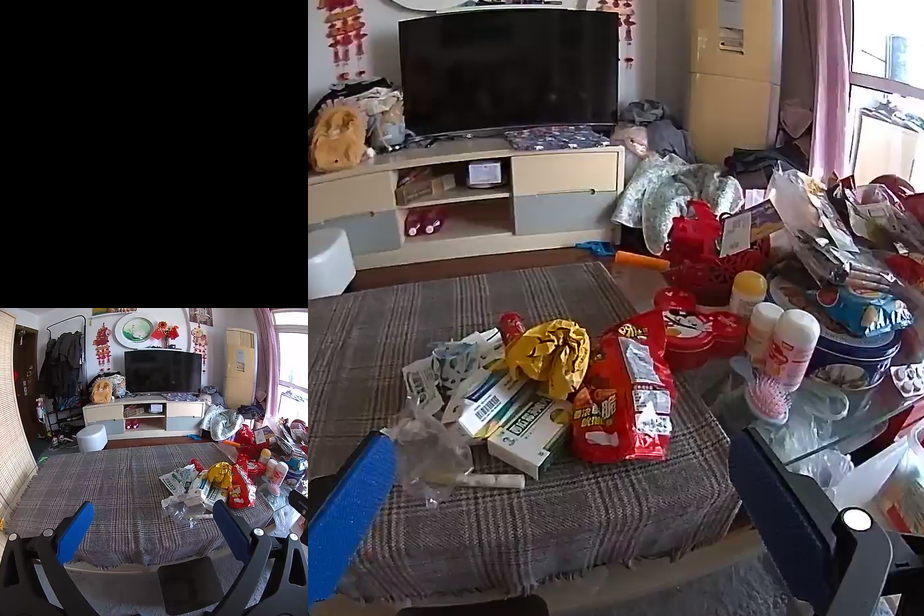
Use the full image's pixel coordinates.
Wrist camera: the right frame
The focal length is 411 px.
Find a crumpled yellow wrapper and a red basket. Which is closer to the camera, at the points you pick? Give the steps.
Crumpled yellow wrapper: at (550, 357), depth ~ 42.8 cm
Red basket: at (713, 257), depth ~ 61.7 cm
Depths: 42.8 < 61.7
Closer: crumpled yellow wrapper
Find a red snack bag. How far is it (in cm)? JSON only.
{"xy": [626, 397], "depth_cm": 42.1}
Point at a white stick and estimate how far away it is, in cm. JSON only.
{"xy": [494, 481], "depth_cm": 38.4}
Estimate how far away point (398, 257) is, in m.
1.732
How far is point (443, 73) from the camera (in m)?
1.664
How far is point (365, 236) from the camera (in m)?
1.648
